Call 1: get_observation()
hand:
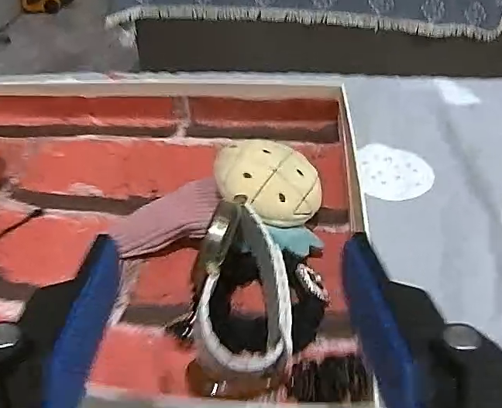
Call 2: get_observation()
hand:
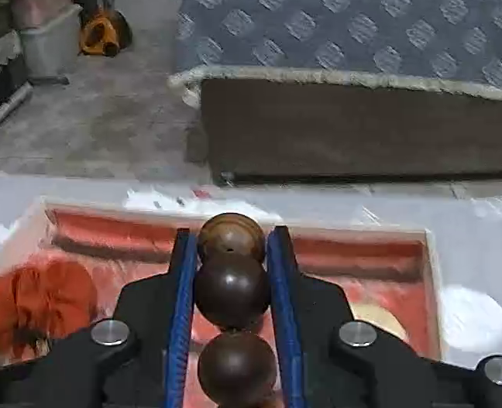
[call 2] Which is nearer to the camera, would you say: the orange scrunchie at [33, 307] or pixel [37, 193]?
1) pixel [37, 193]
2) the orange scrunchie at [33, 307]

2) the orange scrunchie at [33, 307]

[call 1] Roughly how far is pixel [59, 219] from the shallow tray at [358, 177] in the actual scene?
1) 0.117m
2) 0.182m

2) 0.182m

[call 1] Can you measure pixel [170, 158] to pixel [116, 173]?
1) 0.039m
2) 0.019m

1) 0.039m

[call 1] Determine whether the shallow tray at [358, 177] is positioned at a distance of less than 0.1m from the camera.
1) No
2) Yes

1) No

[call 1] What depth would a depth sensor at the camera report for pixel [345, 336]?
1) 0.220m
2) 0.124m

1) 0.220m

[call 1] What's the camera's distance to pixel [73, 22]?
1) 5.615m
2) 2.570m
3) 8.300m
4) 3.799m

2) 2.570m

